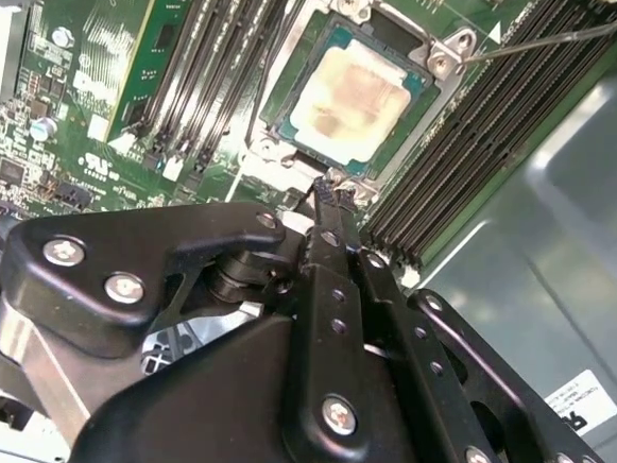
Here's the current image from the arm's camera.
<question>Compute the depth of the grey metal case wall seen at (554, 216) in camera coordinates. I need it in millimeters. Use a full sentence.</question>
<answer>The z-distance from the camera to the grey metal case wall seen at (554, 216) is 183 mm.</answer>
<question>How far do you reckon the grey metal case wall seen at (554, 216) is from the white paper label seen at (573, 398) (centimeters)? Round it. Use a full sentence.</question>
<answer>Between the grey metal case wall seen at (554, 216) and the white paper label seen at (573, 398), the distance is 8 cm.</answer>
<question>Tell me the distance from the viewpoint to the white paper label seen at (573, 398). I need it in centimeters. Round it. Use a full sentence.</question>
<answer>Measured from the camera, the white paper label seen at (573, 398) is 14 cm away.</answer>
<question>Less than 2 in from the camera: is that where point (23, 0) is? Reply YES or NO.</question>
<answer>NO</answer>
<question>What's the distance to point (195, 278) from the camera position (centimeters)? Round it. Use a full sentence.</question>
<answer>From where the picture was taken, point (195, 278) is about 10 cm away.</answer>
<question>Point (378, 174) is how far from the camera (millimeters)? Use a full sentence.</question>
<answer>Along the camera's viewing axis, point (378, 174) is 210 mm out.</answer>
